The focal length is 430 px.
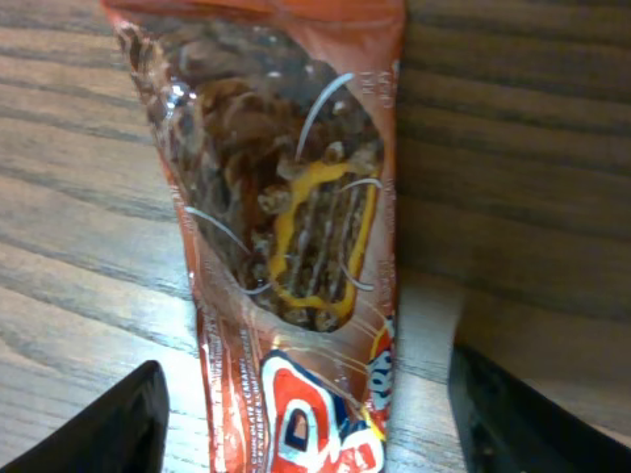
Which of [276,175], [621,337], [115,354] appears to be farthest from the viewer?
[115,354]

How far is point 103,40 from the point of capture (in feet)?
0.293

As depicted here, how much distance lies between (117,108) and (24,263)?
0.051 metres

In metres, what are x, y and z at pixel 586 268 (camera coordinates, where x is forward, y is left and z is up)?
(0.088, -0.054, -0.006)

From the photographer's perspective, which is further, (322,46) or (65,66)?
(65,66)

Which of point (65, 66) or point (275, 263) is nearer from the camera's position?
point (275, 263)

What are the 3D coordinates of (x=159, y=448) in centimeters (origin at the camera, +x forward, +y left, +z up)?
(9.0, 3.4, -4.6)

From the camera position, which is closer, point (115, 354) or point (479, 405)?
point (479, 405)

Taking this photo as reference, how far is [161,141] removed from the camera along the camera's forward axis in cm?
6.9

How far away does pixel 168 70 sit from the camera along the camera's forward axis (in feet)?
0.204

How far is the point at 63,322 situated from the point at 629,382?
0.447 feet

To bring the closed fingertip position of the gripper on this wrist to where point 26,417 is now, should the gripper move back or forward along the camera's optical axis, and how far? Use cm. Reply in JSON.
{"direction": "forward", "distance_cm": 3.0}

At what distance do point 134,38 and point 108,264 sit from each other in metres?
0.062

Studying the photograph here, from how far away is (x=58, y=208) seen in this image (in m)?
0.102

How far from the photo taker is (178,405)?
114mm

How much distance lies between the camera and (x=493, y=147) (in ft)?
0.275

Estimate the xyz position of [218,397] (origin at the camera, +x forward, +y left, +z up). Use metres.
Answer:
(0.099, 0.023, -0.038)

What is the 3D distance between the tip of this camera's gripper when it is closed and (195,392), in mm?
33

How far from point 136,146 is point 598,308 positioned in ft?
0.344

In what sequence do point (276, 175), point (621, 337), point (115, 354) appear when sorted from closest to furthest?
1. point (276, 175)
2. point (621, 337)
3. point (115, 354)

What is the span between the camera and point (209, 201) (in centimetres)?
7.0

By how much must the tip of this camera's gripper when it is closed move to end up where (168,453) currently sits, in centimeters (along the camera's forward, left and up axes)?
(2.4, 3.7, -2.8)

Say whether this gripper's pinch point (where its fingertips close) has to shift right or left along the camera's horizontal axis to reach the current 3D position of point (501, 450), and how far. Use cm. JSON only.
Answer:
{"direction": "right", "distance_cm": 3.7}

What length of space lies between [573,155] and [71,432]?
9.9cm

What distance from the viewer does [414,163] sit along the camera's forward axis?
0.087 m

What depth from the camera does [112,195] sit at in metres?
0.099

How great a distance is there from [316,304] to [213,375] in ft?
0.132
